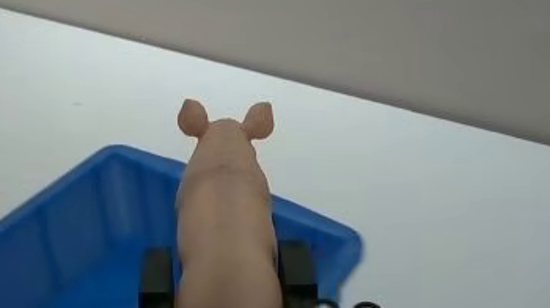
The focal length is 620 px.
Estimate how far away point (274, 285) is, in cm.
15.3
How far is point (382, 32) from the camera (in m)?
0.52
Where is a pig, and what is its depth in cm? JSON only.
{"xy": [230, 302], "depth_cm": 14.7}
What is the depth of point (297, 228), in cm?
32.4
